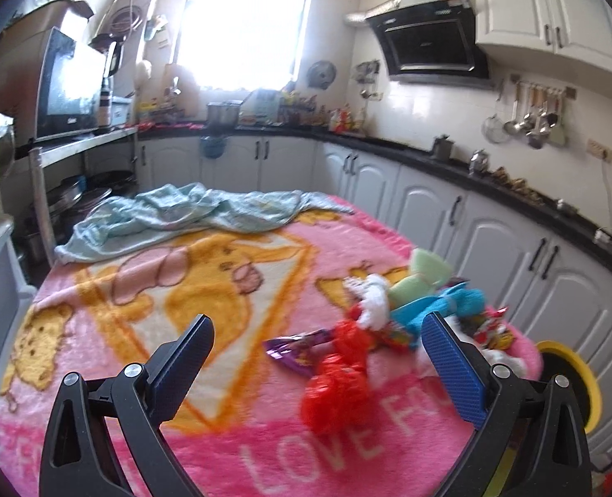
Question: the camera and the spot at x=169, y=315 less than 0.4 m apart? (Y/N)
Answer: Y

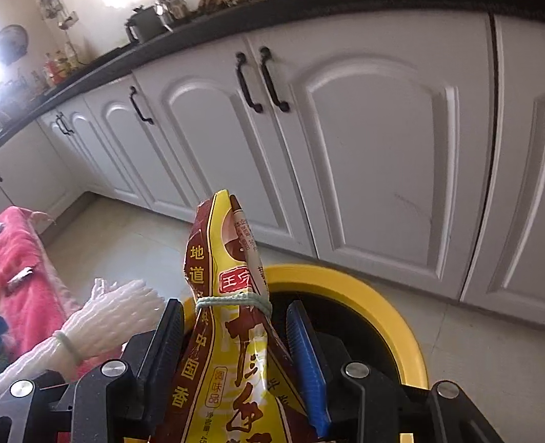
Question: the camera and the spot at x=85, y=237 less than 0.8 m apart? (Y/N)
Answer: N

